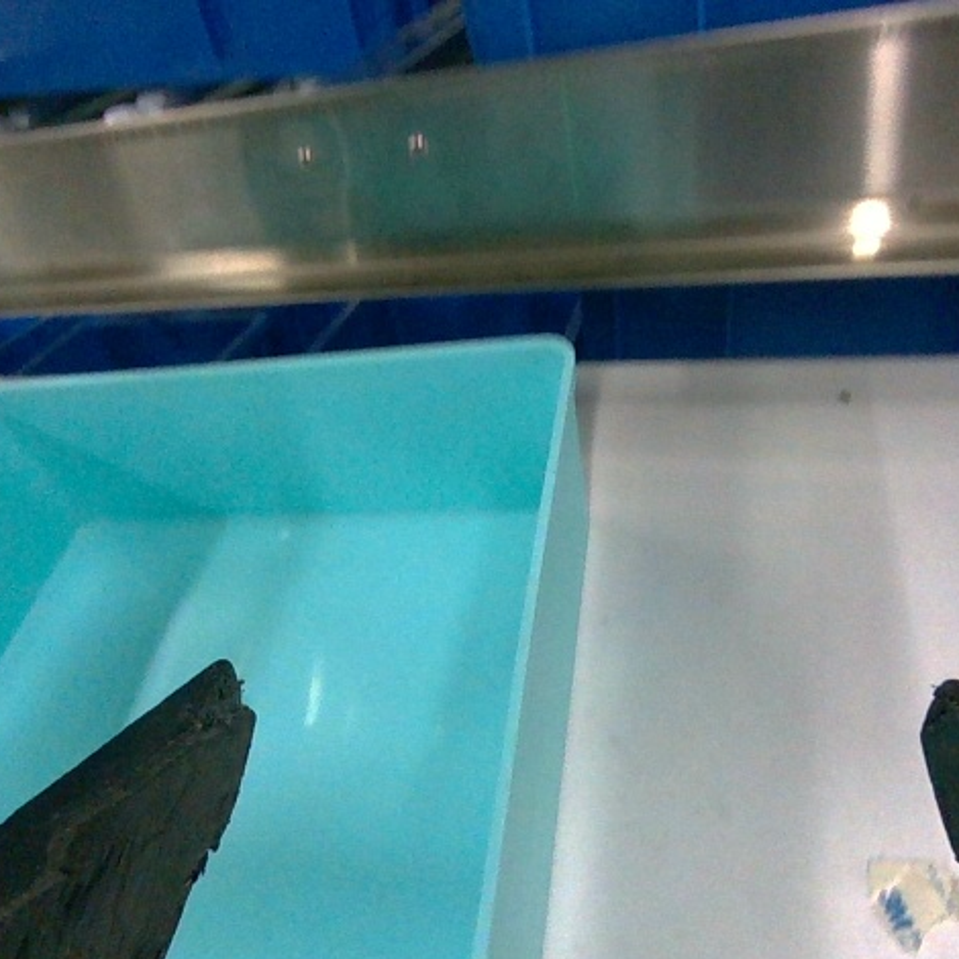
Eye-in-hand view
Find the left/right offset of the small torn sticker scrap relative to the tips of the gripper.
Right: 122 mm.
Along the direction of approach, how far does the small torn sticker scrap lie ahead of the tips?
93 mm.
